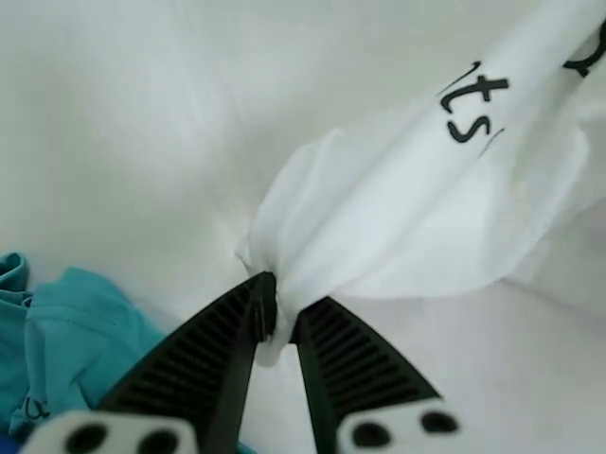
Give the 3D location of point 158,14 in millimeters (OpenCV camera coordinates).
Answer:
(-68, -100, 201)

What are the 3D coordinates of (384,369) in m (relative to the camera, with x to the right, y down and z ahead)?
(0.017, 0.030, 0.092)

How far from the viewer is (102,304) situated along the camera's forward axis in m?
0.202

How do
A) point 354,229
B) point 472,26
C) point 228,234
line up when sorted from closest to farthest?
point 354,229, point 472,26, point 228,234

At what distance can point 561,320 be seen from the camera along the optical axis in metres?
0.189

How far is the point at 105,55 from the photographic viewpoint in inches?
8.22

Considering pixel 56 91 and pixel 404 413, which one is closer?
pixel 404 413

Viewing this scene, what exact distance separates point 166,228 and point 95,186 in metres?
0.043

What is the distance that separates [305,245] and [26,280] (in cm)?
17.9

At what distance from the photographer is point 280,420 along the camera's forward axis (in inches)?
8.70

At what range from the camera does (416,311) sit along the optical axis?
0.656ft

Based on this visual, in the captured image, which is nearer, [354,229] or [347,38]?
[354,229]

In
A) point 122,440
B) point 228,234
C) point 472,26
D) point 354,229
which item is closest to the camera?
point 122,440

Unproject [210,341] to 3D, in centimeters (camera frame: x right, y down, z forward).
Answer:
(-2.2, 2.7, 9.9)

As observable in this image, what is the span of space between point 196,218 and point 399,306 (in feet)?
0.351

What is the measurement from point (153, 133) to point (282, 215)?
0.329 ft

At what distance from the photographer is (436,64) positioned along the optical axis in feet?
0.601

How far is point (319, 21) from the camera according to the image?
0.189 meters

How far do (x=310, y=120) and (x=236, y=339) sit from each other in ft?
0.397

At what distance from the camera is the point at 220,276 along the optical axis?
215 mm

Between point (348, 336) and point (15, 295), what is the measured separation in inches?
7.59

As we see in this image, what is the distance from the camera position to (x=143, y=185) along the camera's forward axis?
0.705ft

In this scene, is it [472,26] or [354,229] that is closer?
[354,229]
